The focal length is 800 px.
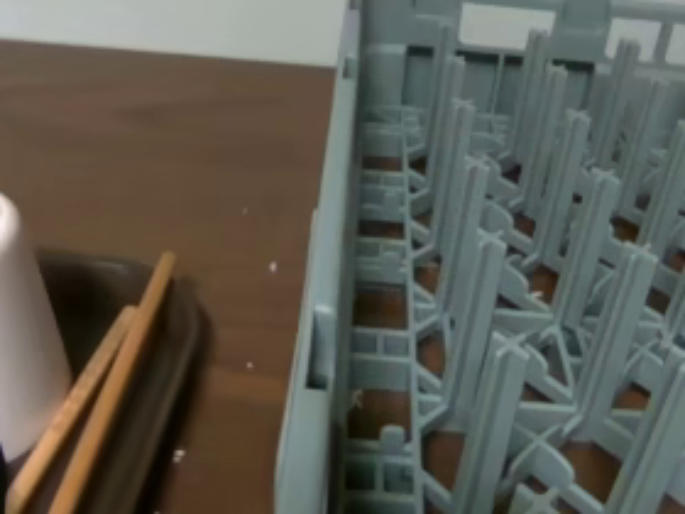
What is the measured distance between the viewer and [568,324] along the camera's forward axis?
349 mm

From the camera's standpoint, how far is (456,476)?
0.299m

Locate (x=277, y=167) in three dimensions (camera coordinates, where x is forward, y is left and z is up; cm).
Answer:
(47.8, 3.9, 5.5)

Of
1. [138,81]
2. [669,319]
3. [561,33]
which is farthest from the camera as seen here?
[138,81]

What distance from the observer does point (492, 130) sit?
1.623 ft

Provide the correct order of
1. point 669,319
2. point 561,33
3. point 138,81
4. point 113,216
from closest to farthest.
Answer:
1. point 669,319
2. point 113,216
3. point 561,33
4. point 138,81

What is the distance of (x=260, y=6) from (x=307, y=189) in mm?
197

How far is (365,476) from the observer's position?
28.9 cm

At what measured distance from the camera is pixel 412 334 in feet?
1.121

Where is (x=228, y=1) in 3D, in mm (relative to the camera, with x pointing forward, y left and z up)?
(582, 85, 192)

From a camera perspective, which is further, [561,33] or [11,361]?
[561,33]

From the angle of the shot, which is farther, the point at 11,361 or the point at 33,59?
the point at 33,59

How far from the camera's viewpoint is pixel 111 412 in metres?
0.298

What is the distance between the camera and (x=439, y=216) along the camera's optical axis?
0.417 m

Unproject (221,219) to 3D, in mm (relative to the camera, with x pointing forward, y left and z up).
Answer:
(430, 65, 21)

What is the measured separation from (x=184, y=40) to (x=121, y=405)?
0.369 meters

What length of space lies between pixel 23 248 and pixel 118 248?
126mm

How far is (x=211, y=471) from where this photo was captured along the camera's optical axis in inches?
11.81

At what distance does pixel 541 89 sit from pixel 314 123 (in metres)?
0.152

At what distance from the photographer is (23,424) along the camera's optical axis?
0.293m

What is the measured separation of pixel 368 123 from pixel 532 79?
0.337 feet

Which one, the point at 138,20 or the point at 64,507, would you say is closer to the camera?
the point at 64,507

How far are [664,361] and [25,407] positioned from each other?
255mm
